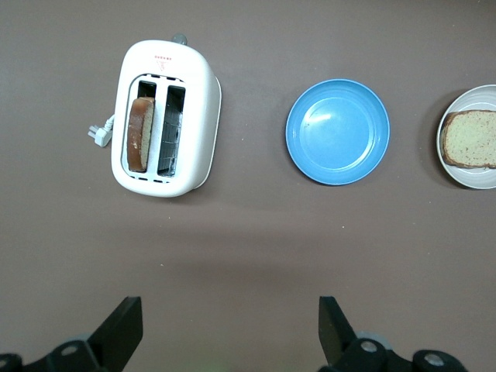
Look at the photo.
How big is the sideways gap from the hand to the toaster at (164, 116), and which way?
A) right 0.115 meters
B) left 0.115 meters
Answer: B
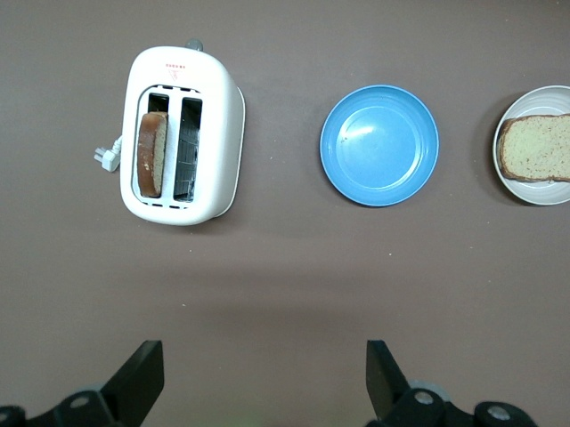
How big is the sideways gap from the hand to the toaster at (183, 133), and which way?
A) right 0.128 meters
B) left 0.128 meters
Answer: B
